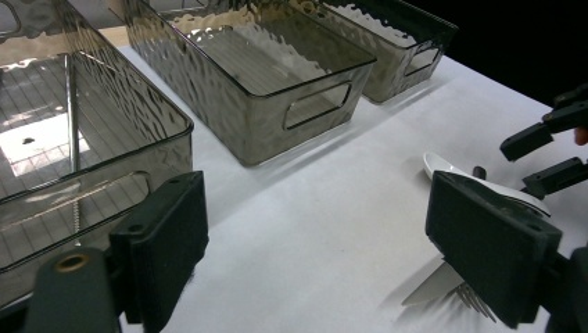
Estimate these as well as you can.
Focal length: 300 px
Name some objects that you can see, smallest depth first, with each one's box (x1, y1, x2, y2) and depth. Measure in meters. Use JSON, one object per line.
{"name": "metal fork", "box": [453, 282, 496, 322], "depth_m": 0.217}
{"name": "clear gray plastic bin", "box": [0, 0, 193, 308], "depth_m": 0.257}
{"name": "metal rod", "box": [65, 54, 80, 233], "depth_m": 0.315}
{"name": "clear gray plastic bin", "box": [119, 0, 374, 165], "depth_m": 0.375}
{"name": "clear gray plastic bin", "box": [287, 0, 458, 103], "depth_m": 0.468}

